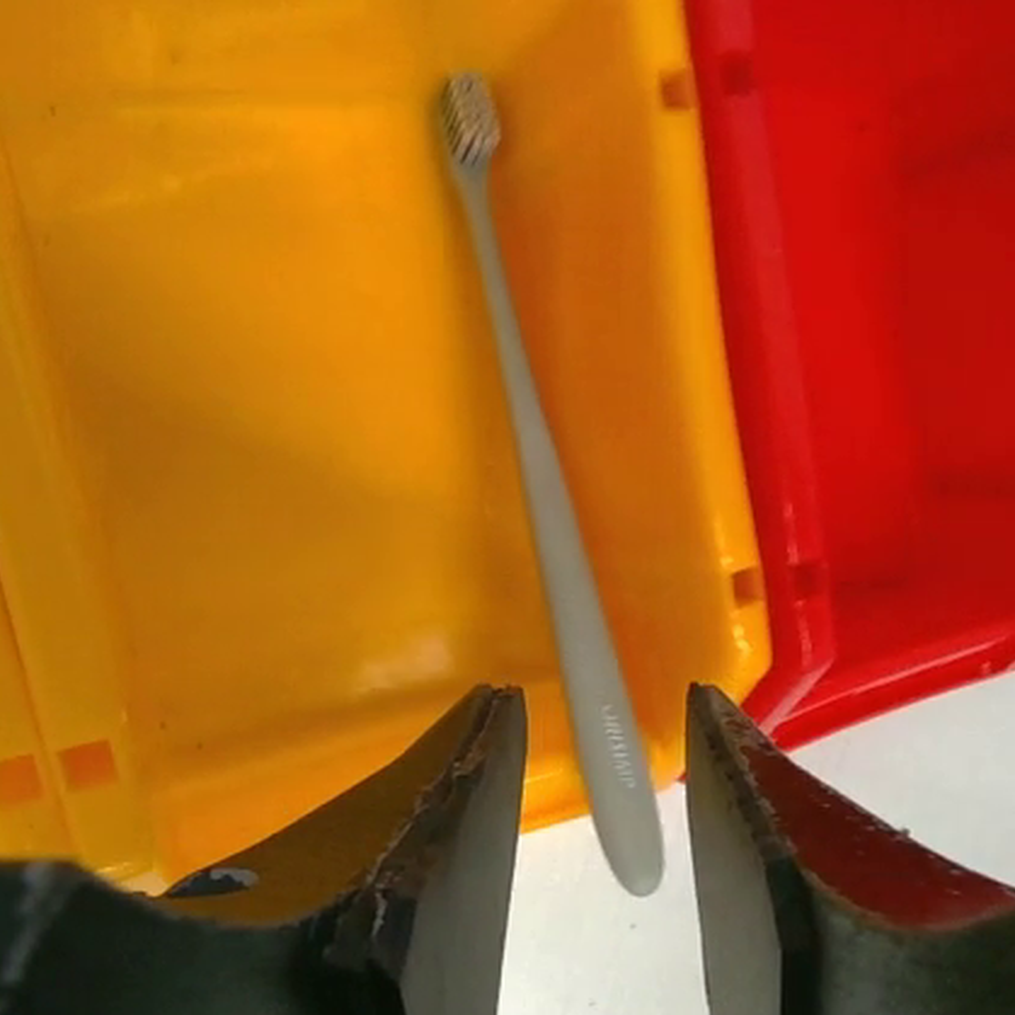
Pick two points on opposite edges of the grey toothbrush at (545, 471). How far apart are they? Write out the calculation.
Actual size ≈ 18.3 cm
Opposite edges: (453, 77), (644, 895)
Size in pixels = √((644 − 453)² + (895 − 77)²) = 840 px
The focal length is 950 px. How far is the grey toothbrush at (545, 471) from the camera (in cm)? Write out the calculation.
Depth = focal length × actual size / size in pixels = 950 × 18.3 / 840 = 20.7 cm
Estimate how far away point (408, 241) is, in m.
0.217
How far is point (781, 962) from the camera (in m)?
0.072
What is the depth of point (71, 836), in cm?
13.2
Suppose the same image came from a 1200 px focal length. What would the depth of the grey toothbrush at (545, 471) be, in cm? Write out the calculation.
Depth = focal length × actual size / size in pixels = 1200 × 18.3 / 840 = 26.1 cm
